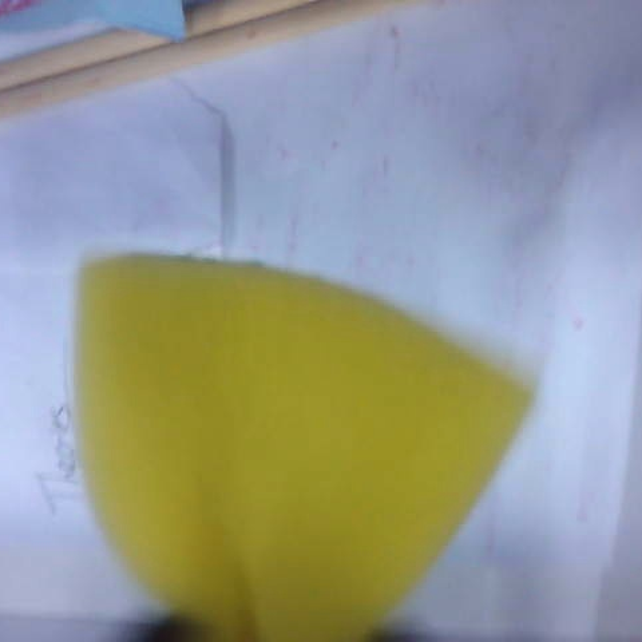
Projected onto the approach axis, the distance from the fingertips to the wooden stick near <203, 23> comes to ten centimetres.
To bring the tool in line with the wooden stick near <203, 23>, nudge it left.
